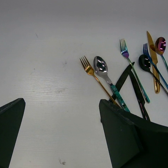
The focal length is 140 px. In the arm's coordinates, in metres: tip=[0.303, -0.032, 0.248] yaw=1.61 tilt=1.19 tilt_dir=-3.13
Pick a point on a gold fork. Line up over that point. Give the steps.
Gold fork: at (90, 71)
Where the gripper would land: (59, 118)
Offset right in the picture: about 0.090 m
Offset up in the picture: about 0.137 m
Picture right, in the arm's axes = (cos(yaw), sin(yaw)) = (cos(1.61), sin(1.61)) = (-0.039, 0.999)
Picture up, in the arm's axes = (-sin(yaw), cos(yaw)) = (-0.999, -0.039)
Move = offset right * picture right + offset up * picture up = 0.090 * (-0.039, 0.999) + 0.137 * (-0.999, -0.039) = (-0.140, 0.085) m
New position = tip + move = (0.303, -0.032) + (-0.140, 0.085) = (0.163, 0.053) m
Distance to move = sqrt((-0.140)^2 + 0.085^2) = 0.164 m
Lined up before moving (within 0.02 m)? 0.164 >= 0.02, so no
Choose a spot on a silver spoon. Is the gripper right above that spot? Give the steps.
Silver spoon: at (100, 65)
Where the gripper would land: (59, 118)
Offset right in the picture: about 0.115 m
Offset up in the picture: about 0.148 m
Picture right, in the arm's axes = (cos(yaw), sin(yaw)) = (cos(1.61), sin(1.61)) = (-0.039, 0.999)
Picture up, in the arm's axes = (-sin(yaw), cos(yaw)) = (-0.999, -0.039)
Move = offset right * picture right + offset up * picture up = 0.115 * (-0.039, 0.999) + 0.148 * (-0.999, -0.039) = (-0.152, 0.109) m
New position = tip + move = (0.303, -0.032) + (-0.152, 0.109) = (0.151, 0.077) m
Distance to move = sqrt((-0.152)^2 + 0.109^2) = 0.187 m
Lined up (within 0.02 m)? 0.187 >= 0.02, so no
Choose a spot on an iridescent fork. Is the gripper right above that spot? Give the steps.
Iridescent fork: at (125, 49)
Where the gripper would land: (59, 118)
Offset right in the picture: about 0.203 m
Offset up in the picture: about 0.212 m
Picture right, in the arm's axes = (cos(yaw), sin(yaw)) = (cos(1.61), sin(1.61)) = (-0.039, 0.999)
Picture up, in the arm's axes = (-sin(yaw), cos(yaw)) = (-0.999, -0.039)
Move = offset right * picture right + offset up * picture up = 0.203 * (-0.039, 0.999) + 0.212 * (-0.999, -0.039) = (-0.220, 0.195) m
New position = tip + move = (0.303, -0.032) + (-0.220, 0.195) = (0.083, 0.163) m
Distance to move = sqrt((-0.220)^2 + 0.195^2) = 0.294 m
Lined up (within 0.02 m)? 0.294 >= 0.02, so no
